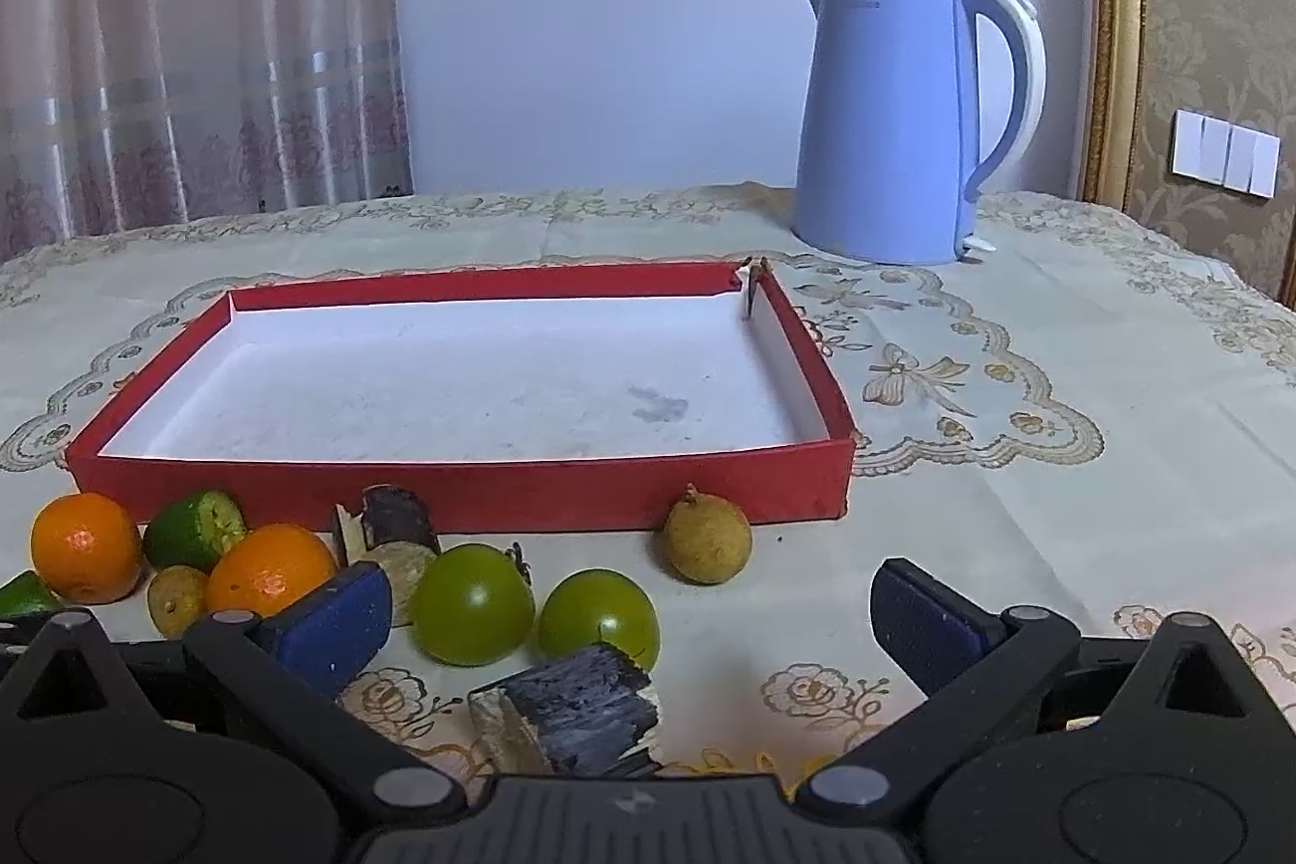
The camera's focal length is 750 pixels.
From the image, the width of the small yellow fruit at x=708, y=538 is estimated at 29 millimeters.
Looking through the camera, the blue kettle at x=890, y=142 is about 512 millimeters away.
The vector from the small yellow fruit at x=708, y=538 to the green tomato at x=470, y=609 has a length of 78 millimeters.
